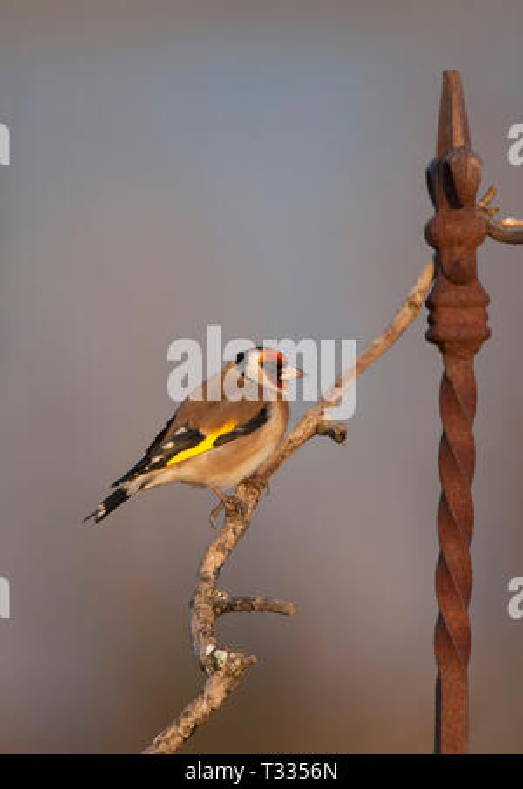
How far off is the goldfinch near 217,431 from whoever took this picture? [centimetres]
80.0 centimetres.
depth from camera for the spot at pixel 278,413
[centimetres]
82.1 centimetres.
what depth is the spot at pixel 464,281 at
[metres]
0.617 metres.
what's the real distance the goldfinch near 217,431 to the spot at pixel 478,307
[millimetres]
221 millimetres.
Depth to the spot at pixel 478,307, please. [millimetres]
620 millimetres.
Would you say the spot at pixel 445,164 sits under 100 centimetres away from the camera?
Yes.
